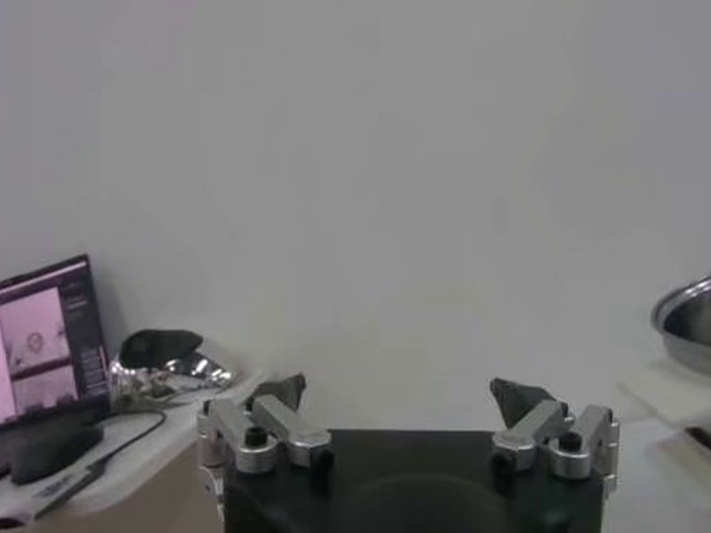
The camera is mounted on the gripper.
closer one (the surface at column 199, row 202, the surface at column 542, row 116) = The surface at column 542, row 116.
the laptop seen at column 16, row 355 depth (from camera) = 76.2 cm.
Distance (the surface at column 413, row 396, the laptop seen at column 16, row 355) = 61.6 cm.
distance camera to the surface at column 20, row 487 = 50.0 cm.
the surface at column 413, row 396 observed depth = 67.0 cm.
